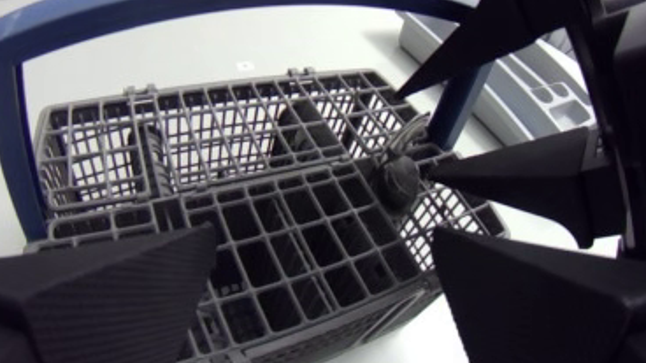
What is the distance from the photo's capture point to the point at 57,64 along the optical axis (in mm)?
357

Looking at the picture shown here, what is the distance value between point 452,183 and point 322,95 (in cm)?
9.9

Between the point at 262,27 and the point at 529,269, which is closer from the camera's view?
the point at 529,269

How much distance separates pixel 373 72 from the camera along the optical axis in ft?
0.862

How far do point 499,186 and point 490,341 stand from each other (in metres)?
0.083

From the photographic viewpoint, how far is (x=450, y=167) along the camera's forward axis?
0.589ft

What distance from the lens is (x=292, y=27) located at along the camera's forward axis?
0.518 metres

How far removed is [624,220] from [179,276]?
0.147 m

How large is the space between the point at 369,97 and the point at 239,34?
0.965 feet

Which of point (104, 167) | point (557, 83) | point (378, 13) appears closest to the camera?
point (104, 167)

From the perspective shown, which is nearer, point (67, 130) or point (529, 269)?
point (529, 269)

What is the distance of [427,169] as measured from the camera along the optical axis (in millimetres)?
216

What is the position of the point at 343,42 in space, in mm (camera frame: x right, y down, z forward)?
(28, -190, 523)

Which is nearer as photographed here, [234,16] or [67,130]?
[67,130]

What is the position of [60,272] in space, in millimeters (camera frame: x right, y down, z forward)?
(-40, 15, 51)

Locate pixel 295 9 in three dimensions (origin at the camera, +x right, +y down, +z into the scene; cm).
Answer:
(-4.1, -25.7, 55.6)

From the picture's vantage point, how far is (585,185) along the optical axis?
0.387ft

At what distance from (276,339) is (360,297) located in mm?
41

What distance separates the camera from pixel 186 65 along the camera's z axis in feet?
1.343

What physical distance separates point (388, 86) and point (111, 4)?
200 mm

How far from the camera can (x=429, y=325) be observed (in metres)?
0.283

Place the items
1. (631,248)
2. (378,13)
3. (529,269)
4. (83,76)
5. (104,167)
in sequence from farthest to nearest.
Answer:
(378,13) → (83,76) → (104,167) → (631,248) → (529,269)

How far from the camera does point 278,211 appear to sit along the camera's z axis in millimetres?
177
